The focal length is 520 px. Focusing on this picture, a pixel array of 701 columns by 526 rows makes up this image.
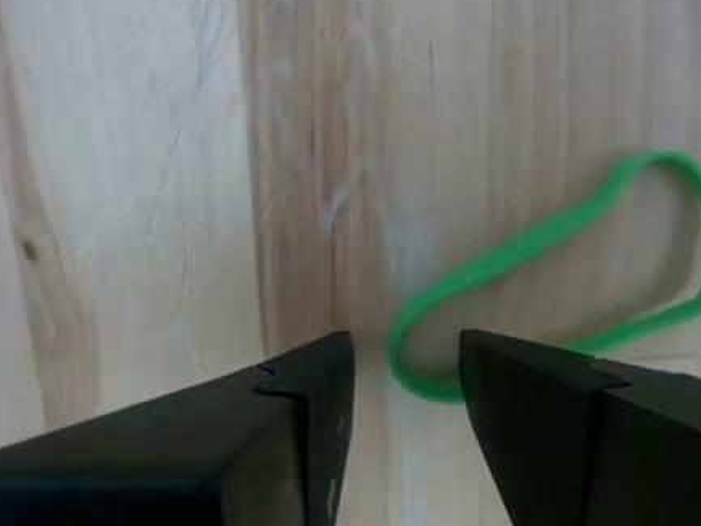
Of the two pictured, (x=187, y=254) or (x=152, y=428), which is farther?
(x=187, y=254)

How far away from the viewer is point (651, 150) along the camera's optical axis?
10.3 centimetres

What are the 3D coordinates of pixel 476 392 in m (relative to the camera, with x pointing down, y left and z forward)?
(0.024, -0.023, 0.095)

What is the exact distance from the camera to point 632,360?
11.3 centimetres

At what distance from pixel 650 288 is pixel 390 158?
62 millimetres

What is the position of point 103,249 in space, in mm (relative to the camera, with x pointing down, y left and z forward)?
(-3, 48, 101)

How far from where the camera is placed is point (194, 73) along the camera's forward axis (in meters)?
0.095

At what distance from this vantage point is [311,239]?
0.338 feet

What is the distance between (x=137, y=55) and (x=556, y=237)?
3.42 inches

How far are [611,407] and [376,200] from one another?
0.058m

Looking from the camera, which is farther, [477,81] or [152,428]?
[477,81]

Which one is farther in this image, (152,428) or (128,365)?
(128,365)

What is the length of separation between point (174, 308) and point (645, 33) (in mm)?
106

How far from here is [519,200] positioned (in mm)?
104

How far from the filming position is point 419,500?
0.117 meters

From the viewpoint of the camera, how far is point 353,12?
0.309 feet

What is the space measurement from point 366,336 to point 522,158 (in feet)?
0.155

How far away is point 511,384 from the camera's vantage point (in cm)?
8.1

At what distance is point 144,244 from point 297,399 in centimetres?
5.4

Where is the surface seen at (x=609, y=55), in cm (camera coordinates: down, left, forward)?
(-4.0, -5.0, 9.8)

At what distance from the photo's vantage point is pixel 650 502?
5.3 cm
